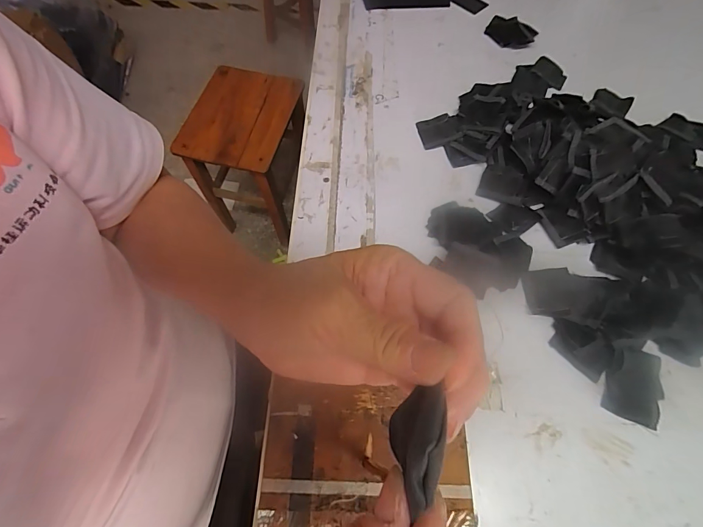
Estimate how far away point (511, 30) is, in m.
0.603
